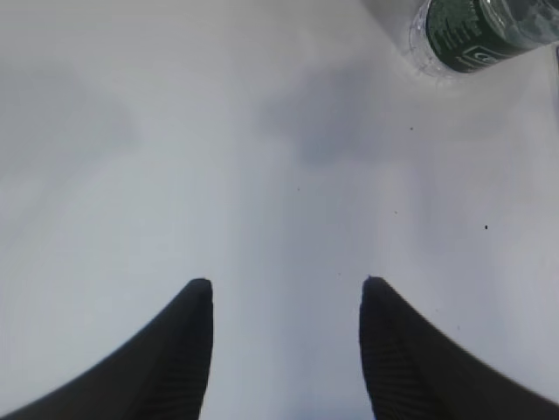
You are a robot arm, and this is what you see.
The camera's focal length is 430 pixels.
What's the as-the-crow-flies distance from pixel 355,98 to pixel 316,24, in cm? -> 5.7 centimeters
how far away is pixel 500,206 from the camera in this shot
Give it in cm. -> 32.7 centimeters
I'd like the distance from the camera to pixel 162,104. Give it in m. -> 0.284 meters
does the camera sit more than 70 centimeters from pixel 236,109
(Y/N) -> N
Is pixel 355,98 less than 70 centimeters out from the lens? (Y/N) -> Y
